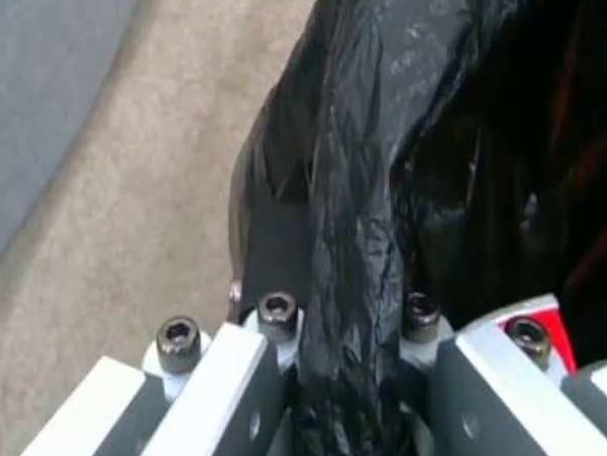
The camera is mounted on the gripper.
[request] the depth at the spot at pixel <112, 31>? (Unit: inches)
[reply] 21.1 in
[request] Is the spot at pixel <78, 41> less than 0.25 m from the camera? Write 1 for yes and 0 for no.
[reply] 0
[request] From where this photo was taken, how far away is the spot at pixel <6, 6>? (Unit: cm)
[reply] 37.9 cm
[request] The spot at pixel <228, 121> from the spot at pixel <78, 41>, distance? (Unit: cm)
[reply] 16.4 cm
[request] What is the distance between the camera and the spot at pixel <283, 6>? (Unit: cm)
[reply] 60.0 cm
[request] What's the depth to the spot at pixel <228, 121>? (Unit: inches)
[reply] 21.2 in
